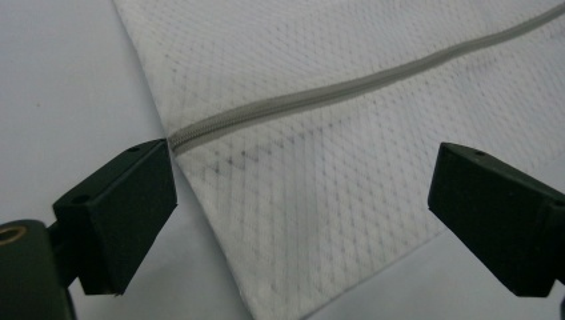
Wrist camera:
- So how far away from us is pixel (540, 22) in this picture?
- 8.8 inches.
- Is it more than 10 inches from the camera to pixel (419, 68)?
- No.
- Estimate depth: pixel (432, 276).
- 5.0 inches.
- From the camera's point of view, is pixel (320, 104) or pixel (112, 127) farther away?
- Pixel (320, 104).
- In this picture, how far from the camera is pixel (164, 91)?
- 5.8 inches.
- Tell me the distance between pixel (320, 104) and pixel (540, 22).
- 8.1 inches.
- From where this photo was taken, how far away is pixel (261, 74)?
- 6.6 inches.
